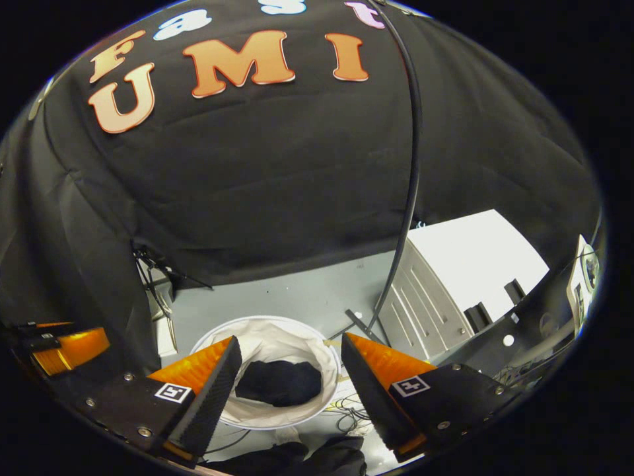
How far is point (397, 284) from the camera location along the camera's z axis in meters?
0.71

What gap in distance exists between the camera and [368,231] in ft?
3.98

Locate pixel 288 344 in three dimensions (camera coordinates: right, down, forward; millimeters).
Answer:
(-81, 391, 599)

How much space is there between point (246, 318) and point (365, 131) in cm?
91.9

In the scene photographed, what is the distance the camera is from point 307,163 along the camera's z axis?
82.7 cm

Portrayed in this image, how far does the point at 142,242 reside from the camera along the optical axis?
744mm

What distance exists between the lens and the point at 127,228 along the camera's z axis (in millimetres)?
670

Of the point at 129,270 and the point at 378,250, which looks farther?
the point at 378,250

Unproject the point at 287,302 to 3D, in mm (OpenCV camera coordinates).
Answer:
(-143, 373, 1025)

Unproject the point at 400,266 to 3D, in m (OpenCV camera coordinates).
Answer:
(0.285, 0.104, 0.669)

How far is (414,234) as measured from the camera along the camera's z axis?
1.955 ft

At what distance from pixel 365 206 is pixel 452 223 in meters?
0.51

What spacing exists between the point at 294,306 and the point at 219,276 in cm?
45.2

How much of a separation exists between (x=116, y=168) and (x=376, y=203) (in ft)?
4.15

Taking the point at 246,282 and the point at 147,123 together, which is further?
the point at 246,282

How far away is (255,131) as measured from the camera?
67.1 cm

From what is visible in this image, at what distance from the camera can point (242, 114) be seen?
1.988 ft

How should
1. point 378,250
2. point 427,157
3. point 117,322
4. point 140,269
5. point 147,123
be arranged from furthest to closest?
1. point 378,250
2. point 427,157
3. point 140,269
4. point 117,322
5. point 147,123

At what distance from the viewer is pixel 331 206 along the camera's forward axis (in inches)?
39.91

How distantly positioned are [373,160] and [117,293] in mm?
1438

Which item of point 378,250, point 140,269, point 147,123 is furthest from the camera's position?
point 378,250

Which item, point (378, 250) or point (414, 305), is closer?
point (414, 305)

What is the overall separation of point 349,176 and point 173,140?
0.76 meters
